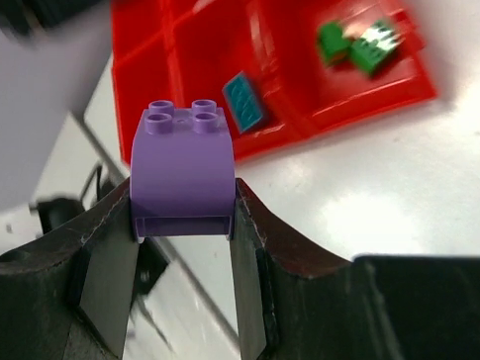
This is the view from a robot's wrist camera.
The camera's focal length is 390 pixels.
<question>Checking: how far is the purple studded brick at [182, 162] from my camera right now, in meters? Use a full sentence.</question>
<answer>The distance between the lens and the purple studded brick at [182, 162] is 0.124 meters.</answer>
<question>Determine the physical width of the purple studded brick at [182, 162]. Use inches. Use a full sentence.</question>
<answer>For the purple studded brick at [182, 162], the width is 1.3 inches.</answer>
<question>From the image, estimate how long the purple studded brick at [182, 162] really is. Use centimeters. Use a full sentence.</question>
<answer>Based on the photo, the length of the purple studded brick at [182, 162] is estimated at 4.7 centimeters.</answer>
